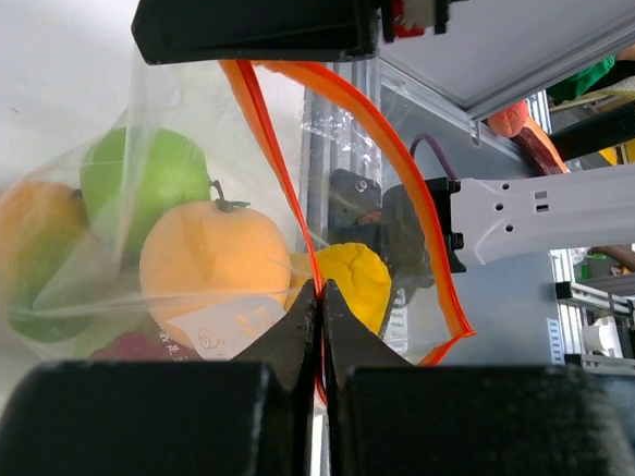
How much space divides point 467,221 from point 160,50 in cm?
26.0

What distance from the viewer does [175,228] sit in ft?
0.762

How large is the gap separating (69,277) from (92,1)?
25.8 cm

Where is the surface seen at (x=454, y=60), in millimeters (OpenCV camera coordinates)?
(198, -256, 606)

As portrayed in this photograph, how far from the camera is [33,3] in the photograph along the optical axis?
1.111 ft

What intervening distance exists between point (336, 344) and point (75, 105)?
0.344 meters

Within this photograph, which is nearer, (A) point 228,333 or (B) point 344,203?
(A) point 228,333

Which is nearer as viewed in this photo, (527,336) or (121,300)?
(121,300)

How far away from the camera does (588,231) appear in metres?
0.296

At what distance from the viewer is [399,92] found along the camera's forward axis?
59.4 centimetres

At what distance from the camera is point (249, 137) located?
431mm

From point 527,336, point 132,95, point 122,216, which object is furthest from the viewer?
point 527,336

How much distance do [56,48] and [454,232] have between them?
351 millimetres

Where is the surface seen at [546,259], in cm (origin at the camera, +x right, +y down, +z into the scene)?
(40.1, 3.8, 73.5)

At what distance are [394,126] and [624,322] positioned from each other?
681 millimetres

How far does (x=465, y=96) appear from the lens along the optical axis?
26.71 inches

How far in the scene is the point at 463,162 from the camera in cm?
65.2

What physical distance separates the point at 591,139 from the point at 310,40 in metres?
0.838

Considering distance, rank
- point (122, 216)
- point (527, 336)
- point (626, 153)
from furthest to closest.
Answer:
point (626, 153) > point (527, 336) > point (122, 216)

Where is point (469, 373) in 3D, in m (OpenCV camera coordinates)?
(0.012, 0.011, 0.034)

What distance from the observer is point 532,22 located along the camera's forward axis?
21.09 inches

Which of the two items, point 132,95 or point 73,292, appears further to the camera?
point 132,95

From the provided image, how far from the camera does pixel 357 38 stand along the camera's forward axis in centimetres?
11.7
